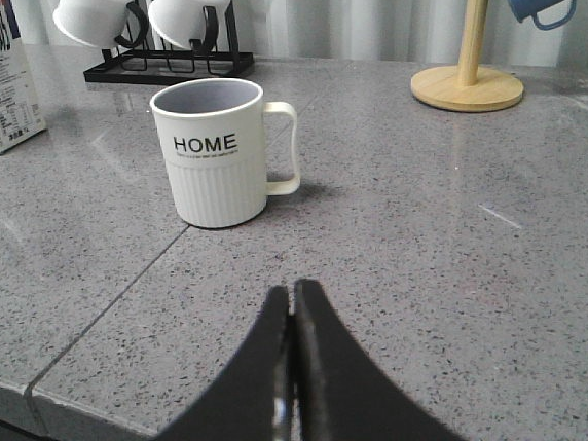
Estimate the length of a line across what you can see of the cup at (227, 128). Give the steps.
True span ~ 11.4 cm
Endpoints: (215, 78), (250, 218)
Span in the image = sqrt((250 - 215)**2 + (218 - 78)**2) = 144 px
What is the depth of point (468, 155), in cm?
47.5
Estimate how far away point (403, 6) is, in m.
0.761
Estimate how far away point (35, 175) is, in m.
0.500
